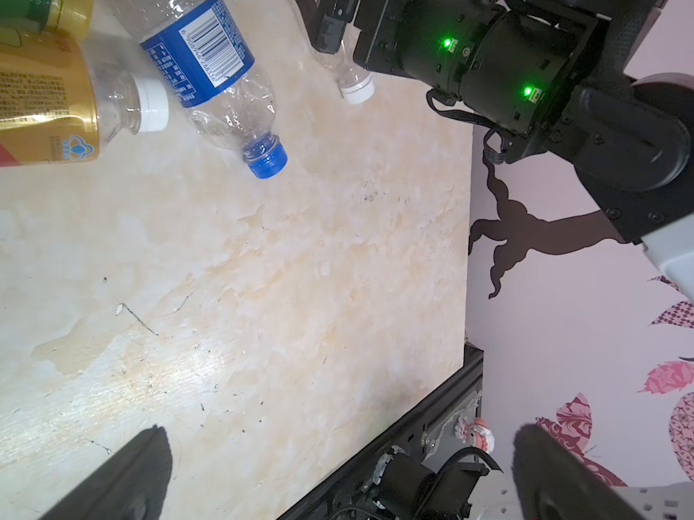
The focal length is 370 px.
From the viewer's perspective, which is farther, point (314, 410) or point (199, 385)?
point (314, 410)

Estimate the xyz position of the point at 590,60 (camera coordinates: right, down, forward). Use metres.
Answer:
(0.128, -0.099, 0.192)

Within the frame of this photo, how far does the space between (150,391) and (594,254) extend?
60.7 cm

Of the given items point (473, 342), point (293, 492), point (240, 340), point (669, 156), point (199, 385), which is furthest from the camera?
point (473, 342)

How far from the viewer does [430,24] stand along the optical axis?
0.227 metres

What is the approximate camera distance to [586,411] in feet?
2.012

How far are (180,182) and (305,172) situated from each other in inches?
4.71

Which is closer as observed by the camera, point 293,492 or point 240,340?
point 240,340

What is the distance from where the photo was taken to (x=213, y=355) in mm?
301

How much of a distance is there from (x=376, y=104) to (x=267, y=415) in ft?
1.068

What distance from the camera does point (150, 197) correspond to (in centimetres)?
24.8

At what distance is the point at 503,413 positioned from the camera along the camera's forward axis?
0.711 m

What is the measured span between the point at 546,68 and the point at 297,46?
8.43 inches

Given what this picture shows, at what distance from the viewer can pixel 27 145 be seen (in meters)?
0.160

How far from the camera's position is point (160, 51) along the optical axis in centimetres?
20.6

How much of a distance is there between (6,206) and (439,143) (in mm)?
470

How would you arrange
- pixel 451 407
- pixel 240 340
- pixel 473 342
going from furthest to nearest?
pixel 473 342, pixel 451 407, pixel 240 340

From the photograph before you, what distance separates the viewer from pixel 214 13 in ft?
0.680

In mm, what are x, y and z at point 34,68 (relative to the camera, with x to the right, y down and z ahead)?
(-138, -79, 154)

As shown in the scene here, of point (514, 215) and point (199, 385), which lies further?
point (514, 215)

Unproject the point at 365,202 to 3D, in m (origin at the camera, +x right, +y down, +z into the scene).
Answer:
(0.021, -0.062, 0.416)

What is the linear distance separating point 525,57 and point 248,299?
0.844 feet

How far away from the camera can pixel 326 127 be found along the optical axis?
1.175 ft
